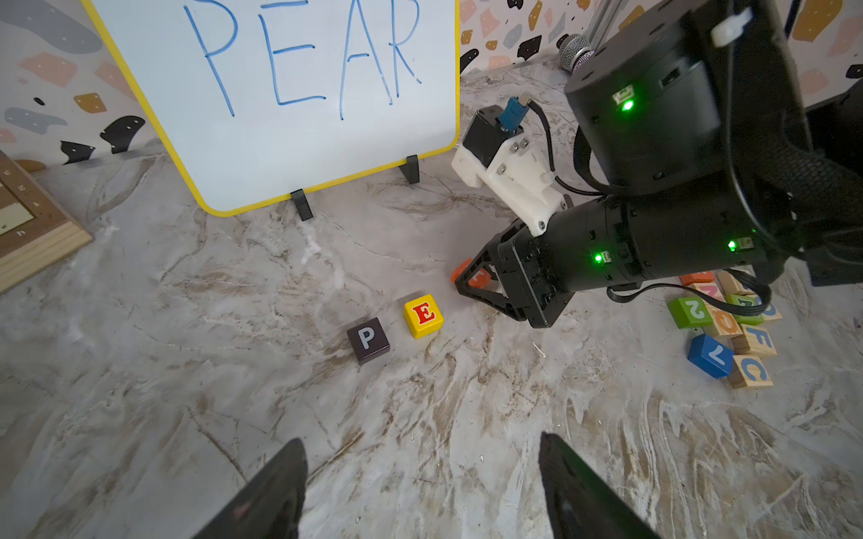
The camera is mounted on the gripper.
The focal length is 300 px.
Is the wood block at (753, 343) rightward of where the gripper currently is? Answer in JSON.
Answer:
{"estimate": true}
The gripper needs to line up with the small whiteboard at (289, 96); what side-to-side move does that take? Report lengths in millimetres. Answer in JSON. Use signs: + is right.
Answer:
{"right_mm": -127}
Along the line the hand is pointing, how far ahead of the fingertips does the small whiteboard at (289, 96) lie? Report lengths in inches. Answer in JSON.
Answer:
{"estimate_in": 10.3}
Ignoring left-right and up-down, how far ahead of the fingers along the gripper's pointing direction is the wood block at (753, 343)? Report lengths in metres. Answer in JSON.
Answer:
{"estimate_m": 0.193}
